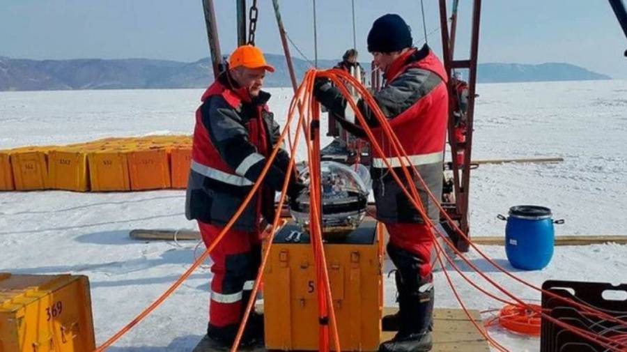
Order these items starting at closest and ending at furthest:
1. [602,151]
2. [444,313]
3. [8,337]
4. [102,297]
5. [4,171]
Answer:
1. [8,337]
2. [444,313]
3. [102,297]
4. [4,171]
5. [602,151]

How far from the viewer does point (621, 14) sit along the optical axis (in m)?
2.42

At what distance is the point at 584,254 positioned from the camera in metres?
5.75

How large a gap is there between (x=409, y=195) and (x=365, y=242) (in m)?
0.39

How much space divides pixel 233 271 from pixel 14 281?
119 centimetres

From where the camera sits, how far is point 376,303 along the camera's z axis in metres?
3.24

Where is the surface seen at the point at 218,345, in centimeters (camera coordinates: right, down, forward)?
(-59, 105, 362)

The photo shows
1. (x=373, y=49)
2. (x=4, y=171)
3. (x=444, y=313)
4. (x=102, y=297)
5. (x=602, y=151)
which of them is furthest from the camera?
(x=602, y=151)

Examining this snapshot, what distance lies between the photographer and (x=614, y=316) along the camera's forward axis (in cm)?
331

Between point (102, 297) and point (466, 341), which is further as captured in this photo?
point (102, 297)

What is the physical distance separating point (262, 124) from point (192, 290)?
7.25ft

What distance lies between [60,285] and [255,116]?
1444mm

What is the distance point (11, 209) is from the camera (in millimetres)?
8789

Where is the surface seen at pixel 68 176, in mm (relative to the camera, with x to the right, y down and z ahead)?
(-4181, 12, 9992)

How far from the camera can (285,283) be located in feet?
10.6

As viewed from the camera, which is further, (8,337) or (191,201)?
(191,201)

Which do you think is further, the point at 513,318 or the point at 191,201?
the point at 513,318

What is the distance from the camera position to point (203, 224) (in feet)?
11.9

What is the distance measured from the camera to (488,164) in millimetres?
11812

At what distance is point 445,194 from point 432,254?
5.23 ft

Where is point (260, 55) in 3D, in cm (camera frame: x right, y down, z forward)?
(-32, -72, 351)

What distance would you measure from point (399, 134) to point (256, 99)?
3.03 feet

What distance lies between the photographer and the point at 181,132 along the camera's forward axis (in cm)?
2059
